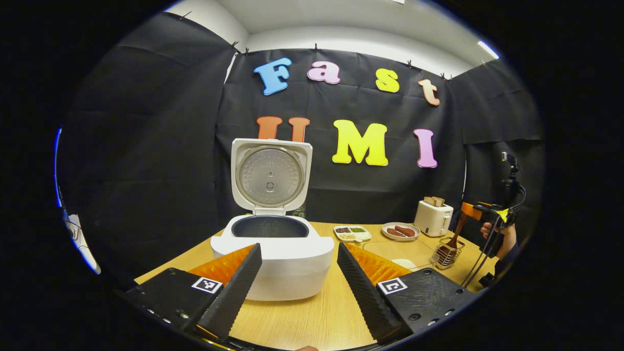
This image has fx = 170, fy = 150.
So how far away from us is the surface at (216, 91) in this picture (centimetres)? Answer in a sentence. The surface at (216, 91) appears at a camera distance of 74.6 centimetres.
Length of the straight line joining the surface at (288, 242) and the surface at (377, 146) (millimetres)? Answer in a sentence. The distance separating the surface at (288, 242) and the surface at (377, 146) is roughly 812 millimetres.
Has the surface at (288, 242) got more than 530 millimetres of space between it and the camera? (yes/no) no
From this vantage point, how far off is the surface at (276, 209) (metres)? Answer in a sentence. The z-distance from the camera to the surface at (276, 209) is 0.472 metres.
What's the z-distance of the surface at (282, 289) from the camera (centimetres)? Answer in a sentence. In this image, the depth of the surface at (282, 289) is roughly 21.0 centimetres.
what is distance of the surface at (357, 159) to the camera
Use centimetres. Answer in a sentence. The surface at (357, 159) appears at a camera distance of 87.6 centimetres.
